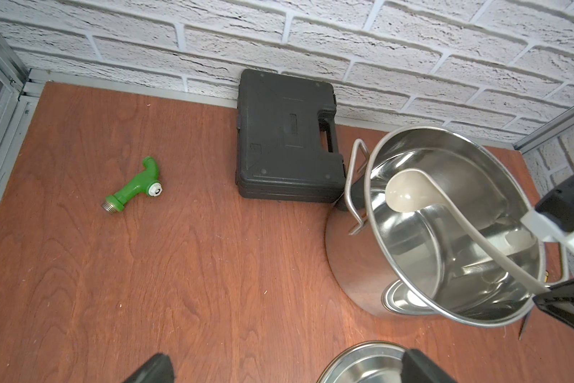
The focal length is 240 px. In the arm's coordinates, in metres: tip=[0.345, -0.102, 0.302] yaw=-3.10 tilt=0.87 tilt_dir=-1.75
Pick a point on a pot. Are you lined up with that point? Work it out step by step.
Pot: pixel (393, 280)
Going straight down, the gripper lands at: (240, 333)
Error right in the image ≈ 0.164 m
Error up in the image ≈ 0.055 m
Image right, in the arm's axes = (cos(yaw), sin(yaw)) = (cos(-3.10), sin(-3.10)) = (-0.999, -0.042)
Image up, in the arm's axes = (-sin(yaw), cos(yaw)) = (0.042, -0.999)
Move = error right × image right + error up × image up = 0.164 × (-0.999, -0.042) + 0.055 × (0.042, -0.999) = (-0.162, -0.062) m
Goal = tip + move = (0.345, -0.102) + (-0.162, -0.062) = (0.183, -0.164) m
Length of the move = √((-0.162)² + (-0.062)²) = 0.173 m
Lined up (within 0.02 m)? 0.173 ≥ 0.02, so no
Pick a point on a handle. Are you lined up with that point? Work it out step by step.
Handle: pixel (359, 220)
Going straight down, the gripper lands at: (240, 333)
Error right in the image ≈ 0.124 m
Error up in the image ≈ 0.120 m
Image right, in the arm's axes = (cos(yaw), sin(yaw)) = (cos(-3.10), sin(-3.10)) = (-0.999, -0.042)
Image up, in the arm's axes = (-sin(yaw), cos(yaw)) = (0.042, -0.999)
Move = error right × image right + error up × image up = 0.124 × (-0.999, -0.042) + 0.120 × (0.042, -0.999) = (-0.119, -0.125) m
Goal = tip + move = (0.345, -0.102) + (-0.119, -0.125) = (0.226, -0.227) m
Length of the move = √((-0.119)² + (-0.125)²) = 0.173 m
Lined up (within 0.02 m)? 0.173 ≥ 0.02, so no
